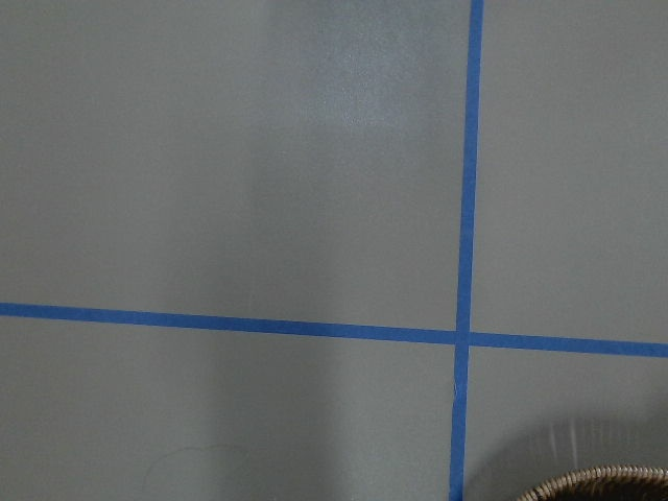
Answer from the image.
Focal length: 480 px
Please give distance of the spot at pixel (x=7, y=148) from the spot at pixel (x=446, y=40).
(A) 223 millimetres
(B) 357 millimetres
B
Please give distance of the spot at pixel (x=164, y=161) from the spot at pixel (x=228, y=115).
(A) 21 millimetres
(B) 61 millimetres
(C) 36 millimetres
B
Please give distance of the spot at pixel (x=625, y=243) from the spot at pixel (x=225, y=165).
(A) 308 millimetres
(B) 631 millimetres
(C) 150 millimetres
A
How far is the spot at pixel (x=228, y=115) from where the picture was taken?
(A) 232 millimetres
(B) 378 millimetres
B
